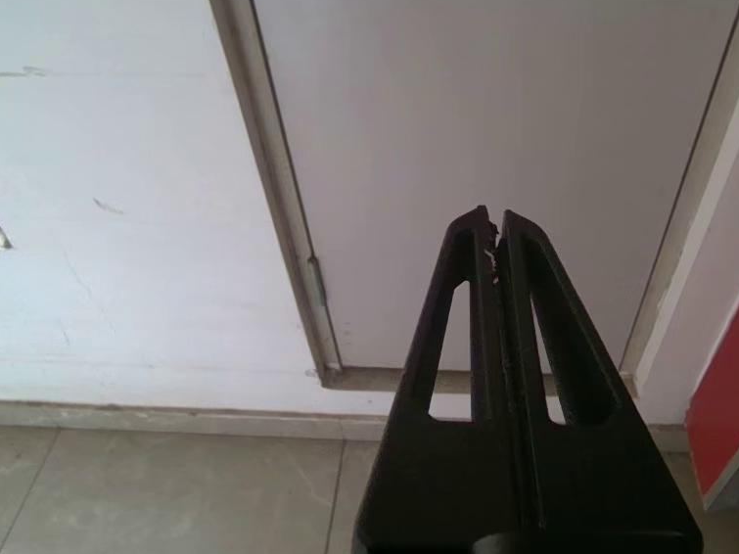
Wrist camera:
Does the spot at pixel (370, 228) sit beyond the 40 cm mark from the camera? yes
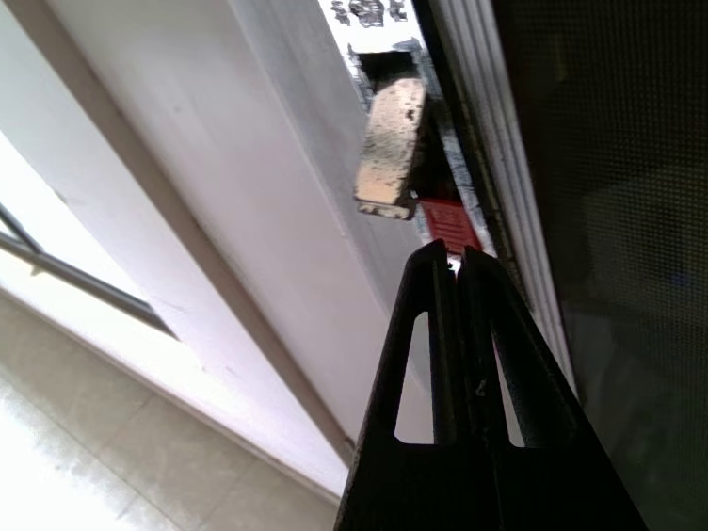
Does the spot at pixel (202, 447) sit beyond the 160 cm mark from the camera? yes
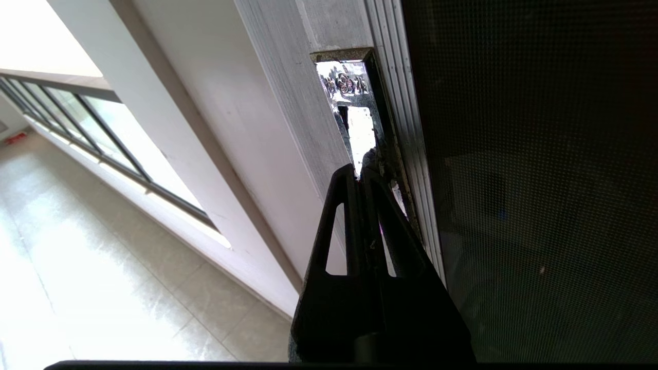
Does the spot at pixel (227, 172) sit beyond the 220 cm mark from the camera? no
